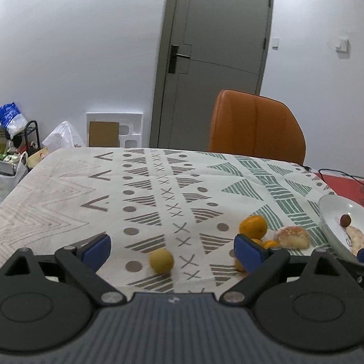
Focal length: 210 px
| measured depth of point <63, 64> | 48.4 inches |
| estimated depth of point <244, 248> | 4.8 inches |
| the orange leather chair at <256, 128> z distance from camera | 31.1 inches |
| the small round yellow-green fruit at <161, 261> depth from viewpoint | 7.9 inches |
